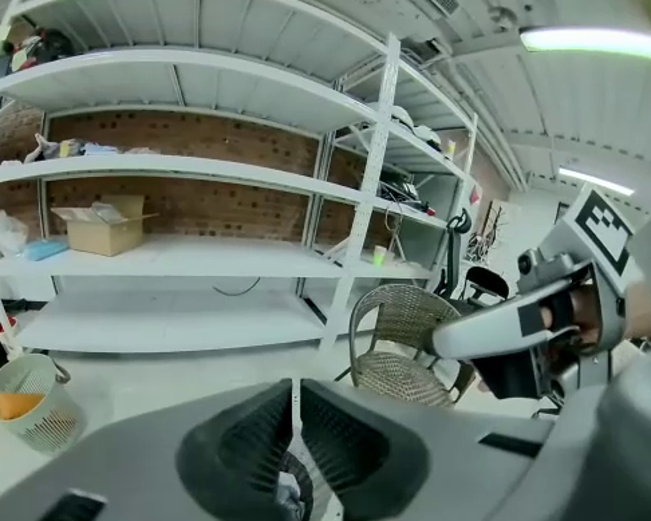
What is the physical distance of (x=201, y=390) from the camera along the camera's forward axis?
0.761 m

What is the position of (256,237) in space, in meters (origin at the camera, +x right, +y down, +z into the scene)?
(-0.528, -0.184, 1.501)

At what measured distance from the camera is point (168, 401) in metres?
0.629

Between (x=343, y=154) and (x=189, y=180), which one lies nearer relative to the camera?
(x=189, y=180)

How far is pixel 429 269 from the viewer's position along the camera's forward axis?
182.2 cm

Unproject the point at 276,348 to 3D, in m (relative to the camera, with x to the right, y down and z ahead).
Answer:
(-0.315, 0.587, 1.227)

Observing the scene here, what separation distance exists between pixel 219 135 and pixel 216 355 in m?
1.429

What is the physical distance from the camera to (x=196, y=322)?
3.252ft

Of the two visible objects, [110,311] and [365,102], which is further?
[365,102]

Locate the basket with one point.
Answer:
(46, 414)

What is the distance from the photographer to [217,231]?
133.3cm

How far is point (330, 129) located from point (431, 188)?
1.112 m

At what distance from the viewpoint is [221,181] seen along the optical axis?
3.891ft

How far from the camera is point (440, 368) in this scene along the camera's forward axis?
140.7 cm

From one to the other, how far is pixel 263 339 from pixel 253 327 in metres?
0.108

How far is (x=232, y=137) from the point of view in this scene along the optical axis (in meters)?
1.184

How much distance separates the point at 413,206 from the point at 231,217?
4.101 ft

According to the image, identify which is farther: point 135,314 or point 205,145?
point 205,145
